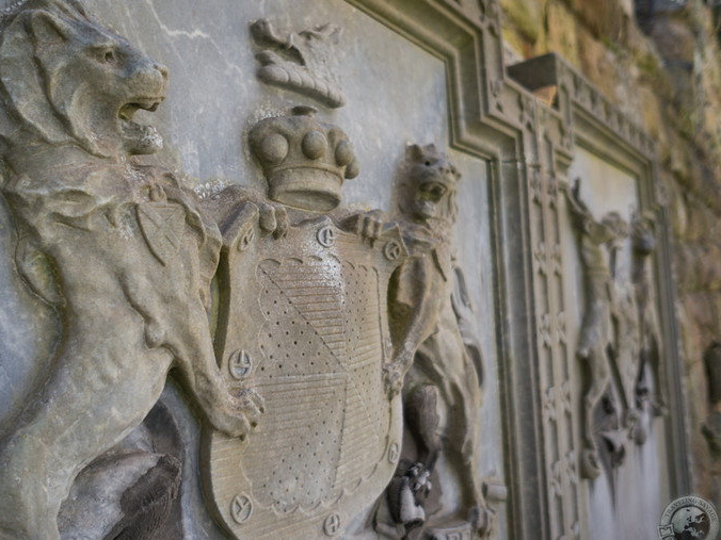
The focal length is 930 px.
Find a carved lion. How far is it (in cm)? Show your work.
Pixel: (438, 329)
Opposite edges: (419, 147), (483, 537)
Size in the image = √((483 − 419)² + (537 − 147)²) = 395 px
True size ≈ 77.0 cm
Depth = focal length × true size / size in the image = 930 × 77.0 / 395 = 181.3 cm
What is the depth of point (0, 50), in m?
1.168
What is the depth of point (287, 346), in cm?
143.9
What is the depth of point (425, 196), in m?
1.786
